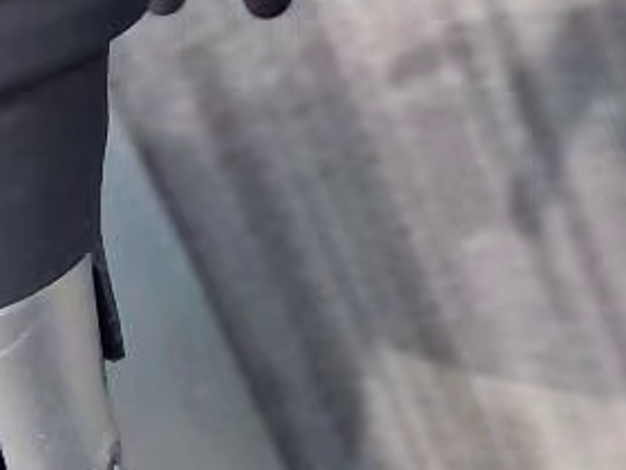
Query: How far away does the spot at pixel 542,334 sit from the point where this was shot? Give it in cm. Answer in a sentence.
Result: From where the picture was taken, the spot at pixel 542,334 is about 42.0 centimeters away.
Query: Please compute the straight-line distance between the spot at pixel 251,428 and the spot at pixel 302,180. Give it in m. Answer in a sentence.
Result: The actual distance between the spot at pixel 251,428 and the spot at pixel 302,180 is close to 0.172 meters.
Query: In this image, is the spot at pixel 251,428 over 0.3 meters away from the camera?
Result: Yes.
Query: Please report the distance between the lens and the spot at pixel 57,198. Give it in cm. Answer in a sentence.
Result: The distance between the lens and the spot at pixel 57,198 is 5.7 centimeters.
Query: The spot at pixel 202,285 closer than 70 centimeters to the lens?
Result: Yes.
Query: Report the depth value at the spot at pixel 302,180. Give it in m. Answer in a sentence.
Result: The spot at pixel 302,180 is at a depth of 0.398 meters.
